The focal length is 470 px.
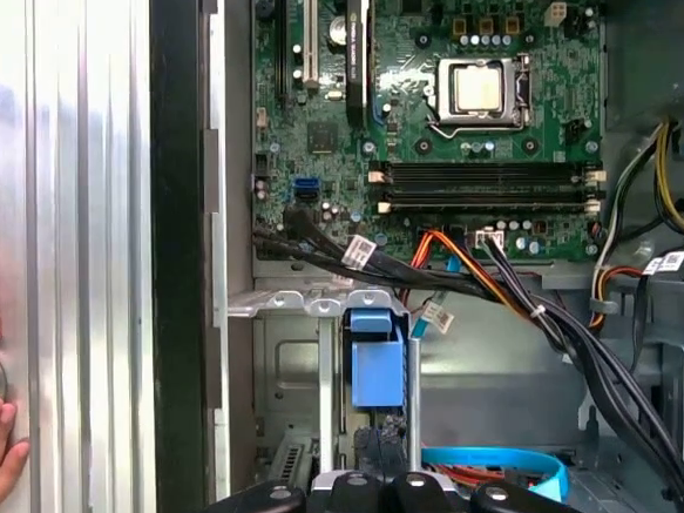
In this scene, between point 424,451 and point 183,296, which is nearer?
point 183,296

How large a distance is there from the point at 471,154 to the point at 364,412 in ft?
0.68

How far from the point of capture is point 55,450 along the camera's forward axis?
0.35 meters

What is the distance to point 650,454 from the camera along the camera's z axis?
0.21 m

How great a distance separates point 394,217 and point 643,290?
157 mm

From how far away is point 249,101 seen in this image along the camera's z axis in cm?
32.8

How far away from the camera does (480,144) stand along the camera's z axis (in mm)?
319

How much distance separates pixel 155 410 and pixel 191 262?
0.188ft

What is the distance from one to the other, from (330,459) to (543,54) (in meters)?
0.30

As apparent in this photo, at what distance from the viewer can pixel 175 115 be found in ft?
0.57

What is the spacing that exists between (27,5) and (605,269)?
46.0 centimetres

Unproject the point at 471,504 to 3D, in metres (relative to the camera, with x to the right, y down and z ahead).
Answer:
(0.030, 0.058, 0.107)

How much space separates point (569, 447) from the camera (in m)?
0.34

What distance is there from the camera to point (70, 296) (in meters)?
0.35

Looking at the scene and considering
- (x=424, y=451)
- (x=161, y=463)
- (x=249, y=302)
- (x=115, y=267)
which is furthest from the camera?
(x=115, y=267)

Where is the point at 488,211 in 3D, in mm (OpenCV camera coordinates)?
(101, -31, 319)

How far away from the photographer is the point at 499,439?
341 millimetres

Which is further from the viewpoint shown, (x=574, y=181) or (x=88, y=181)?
(x=88, y=181)

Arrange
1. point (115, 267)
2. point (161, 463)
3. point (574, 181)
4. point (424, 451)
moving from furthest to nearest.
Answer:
point (115, 267), point (574, 181), point (424, 451), point (161, 463)

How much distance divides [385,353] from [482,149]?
7.66 inches

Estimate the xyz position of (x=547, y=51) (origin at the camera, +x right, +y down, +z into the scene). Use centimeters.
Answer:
(14.4, -14.4, 32.3)

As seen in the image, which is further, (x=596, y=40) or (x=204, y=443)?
(x=596, y=40)

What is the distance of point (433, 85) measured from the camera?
324 millimetres
